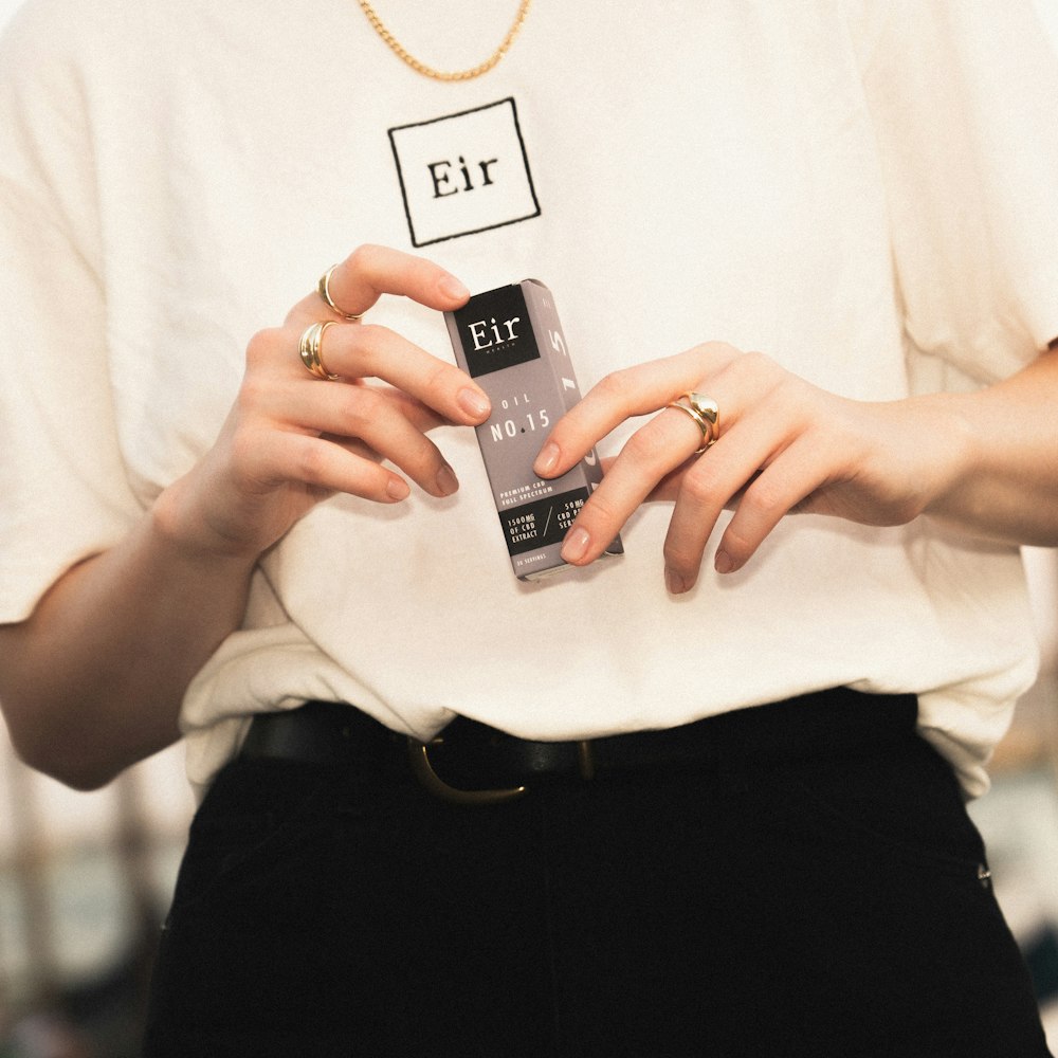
the grey and black packaging box at (525,417) vs the surface at (171,614) farther: the surface at (171,614)
camera range to the gold belt buckle: 0.672 meters
camera-to-black leather belt distance: 0.666 meters
sensor-to-surface at (973,51) distance: 0.695 meters
